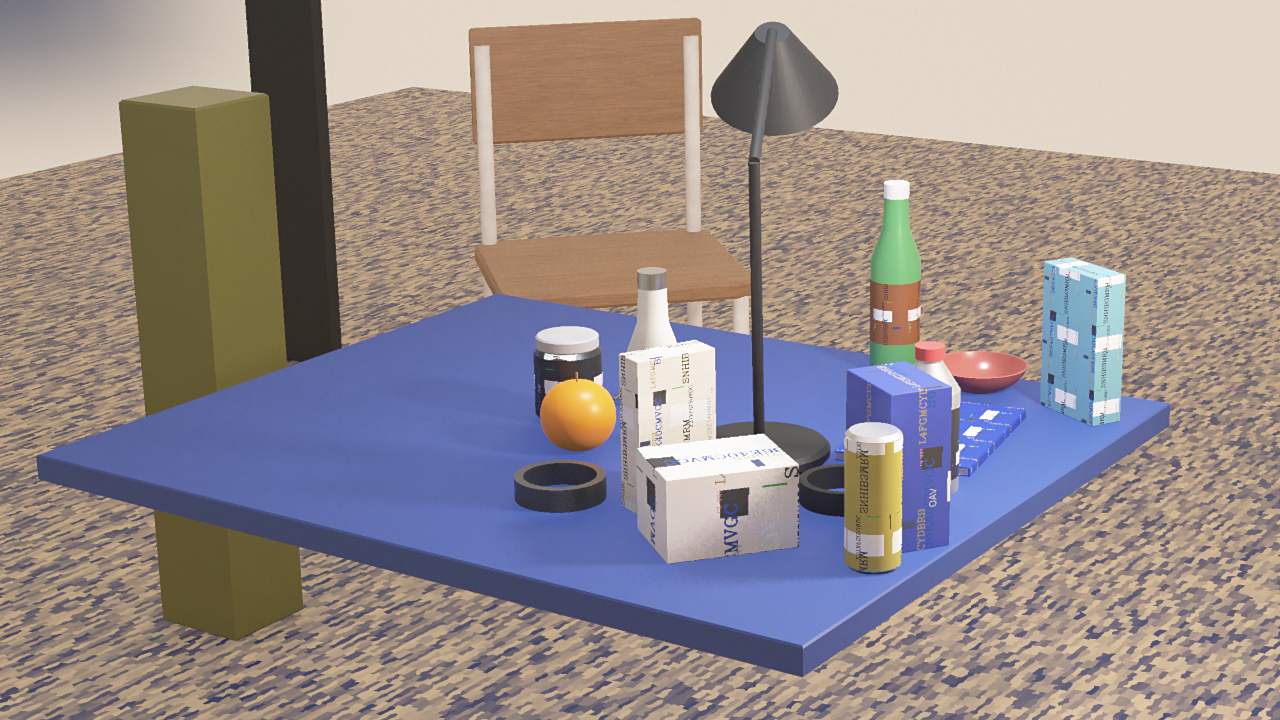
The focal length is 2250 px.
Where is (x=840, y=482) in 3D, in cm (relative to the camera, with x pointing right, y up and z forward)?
(20.6, -12.6, 231.0)

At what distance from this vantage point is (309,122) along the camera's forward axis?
4.822 m

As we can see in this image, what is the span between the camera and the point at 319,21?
15.639ft

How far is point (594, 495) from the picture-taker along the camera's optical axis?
2.272m

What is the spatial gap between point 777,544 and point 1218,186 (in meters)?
4.769

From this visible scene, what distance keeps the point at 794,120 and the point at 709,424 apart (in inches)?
18.34

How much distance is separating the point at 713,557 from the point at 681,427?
167 millimetres

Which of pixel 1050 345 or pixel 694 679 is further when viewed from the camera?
pixel 694 679

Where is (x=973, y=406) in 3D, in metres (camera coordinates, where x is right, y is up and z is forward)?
(0.377, -0.053, 2.537)

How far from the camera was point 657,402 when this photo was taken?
87.46 inches

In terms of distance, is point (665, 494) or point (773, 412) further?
point (773, 412)

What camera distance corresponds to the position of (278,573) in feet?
11.726

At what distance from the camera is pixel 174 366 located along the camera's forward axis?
11.292 feet

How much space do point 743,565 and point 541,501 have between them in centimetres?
25.1

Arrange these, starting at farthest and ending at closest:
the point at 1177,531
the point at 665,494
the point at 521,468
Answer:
the point at 1177,531
the point at 521,468
the point at 665,494

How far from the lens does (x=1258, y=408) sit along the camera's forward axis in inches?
179.30

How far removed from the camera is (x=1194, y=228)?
6.089 metres
